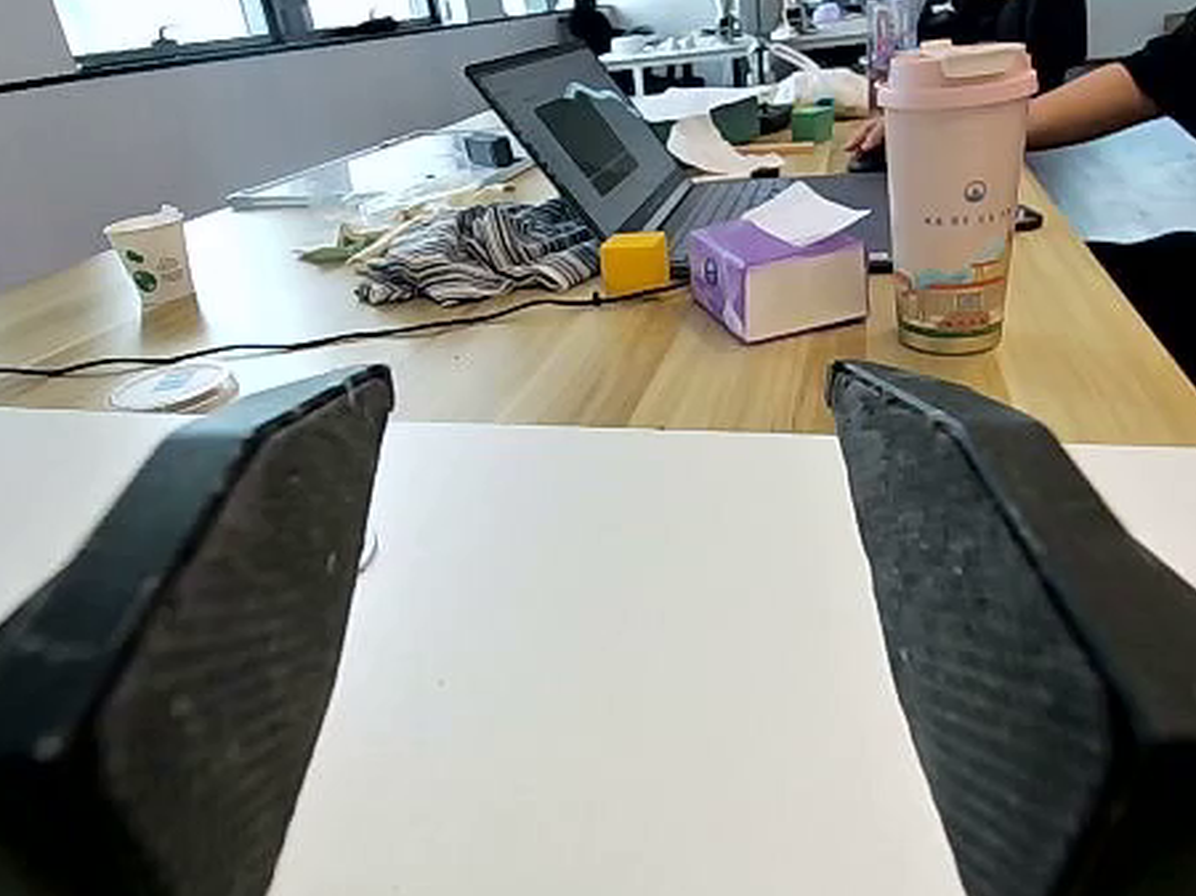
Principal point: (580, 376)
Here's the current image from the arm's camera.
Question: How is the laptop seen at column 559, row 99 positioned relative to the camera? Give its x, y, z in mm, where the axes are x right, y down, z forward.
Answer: -41, -294, 916

